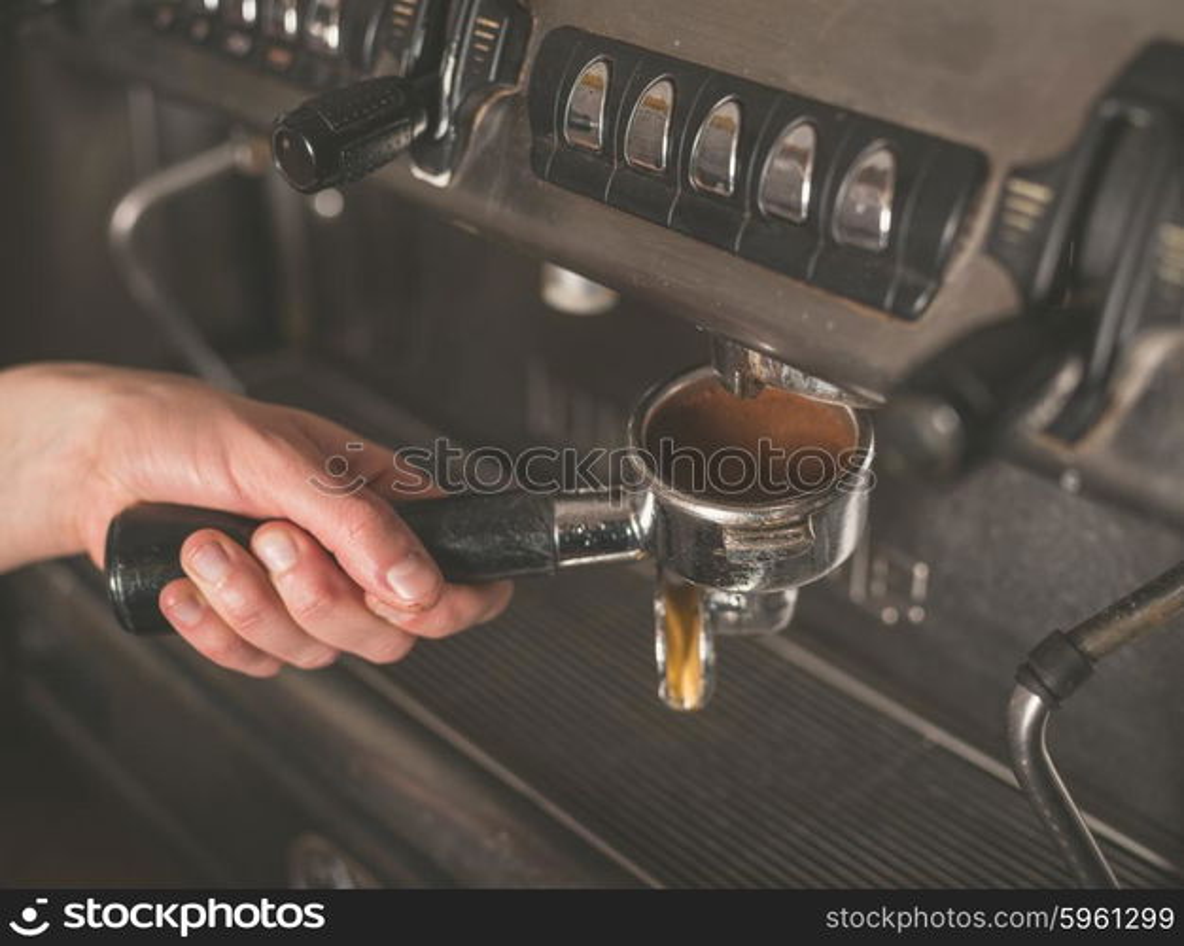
Set the gripper width for the ribbed black grip at (435, 523): how wide is it?
Options: 2.7 cm | 4.0 cm
2.7 cm
Depth to the ribbed black grip at (435, 523), please.
Options: 29.4 cm | 64.1 cm | 43.4 cm
64.1 cm
Looking at this photo, what's the depth of the button panel at (755, 171)?
Options: 36.1 cm | 84.2 cm | 55.1 cm | 128.6 cm
55.1 cm
how long is the thing, the ribbed black grip at (435, 523)
Options: 13.3 cm | 20.3 cm | 31.1 cm
13.3 cm
